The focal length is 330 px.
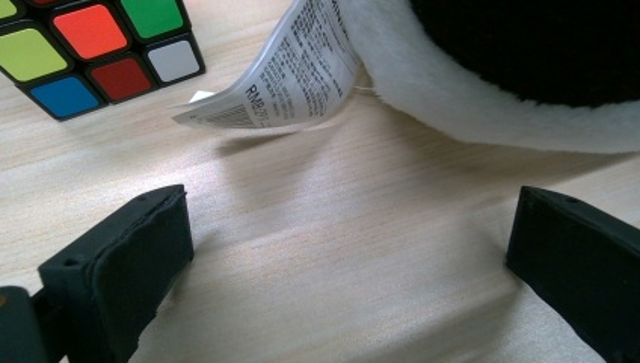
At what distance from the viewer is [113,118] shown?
0.119 metres

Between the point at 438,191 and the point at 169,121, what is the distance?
97mm

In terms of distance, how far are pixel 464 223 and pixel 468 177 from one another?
1.6cm

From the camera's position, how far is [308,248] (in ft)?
0.322

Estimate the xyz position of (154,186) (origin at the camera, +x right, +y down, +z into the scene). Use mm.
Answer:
(-54, 2, 107)

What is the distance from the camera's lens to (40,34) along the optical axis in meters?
0.092

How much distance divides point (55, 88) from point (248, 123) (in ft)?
0.240

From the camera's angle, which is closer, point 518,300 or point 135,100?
point 518,300

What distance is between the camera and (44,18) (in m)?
0.090

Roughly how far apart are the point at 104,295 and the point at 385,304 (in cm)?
6.7

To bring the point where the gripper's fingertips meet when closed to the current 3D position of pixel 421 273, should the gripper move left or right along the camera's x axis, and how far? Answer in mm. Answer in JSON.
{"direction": "right", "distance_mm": 20}

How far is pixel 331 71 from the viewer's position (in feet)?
0.345

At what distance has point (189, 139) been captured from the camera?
115 mm

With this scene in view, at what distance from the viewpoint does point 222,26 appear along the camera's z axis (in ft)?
0.459

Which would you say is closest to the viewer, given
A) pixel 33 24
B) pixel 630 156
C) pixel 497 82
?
pixel 497 82

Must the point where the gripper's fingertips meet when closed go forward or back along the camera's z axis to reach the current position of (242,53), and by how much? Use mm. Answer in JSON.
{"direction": "forward", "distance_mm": 19}

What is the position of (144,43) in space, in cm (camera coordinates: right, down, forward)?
(-5.8, -4.6, 10.7)

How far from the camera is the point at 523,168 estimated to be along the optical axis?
0.360ft

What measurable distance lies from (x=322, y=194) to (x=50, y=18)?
0.091m

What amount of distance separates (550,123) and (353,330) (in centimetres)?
6.8

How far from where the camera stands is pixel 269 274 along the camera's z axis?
0.312ft

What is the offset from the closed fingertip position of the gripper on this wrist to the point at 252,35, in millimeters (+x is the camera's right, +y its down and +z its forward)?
(-38, -69, 24)

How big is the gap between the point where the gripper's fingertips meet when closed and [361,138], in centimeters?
2.3

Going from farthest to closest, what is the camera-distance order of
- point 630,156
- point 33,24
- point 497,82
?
point 630,156
point 33,24
point 497,82

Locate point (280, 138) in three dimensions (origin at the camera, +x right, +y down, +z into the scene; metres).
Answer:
(-0.014, -0.015, 0.115)
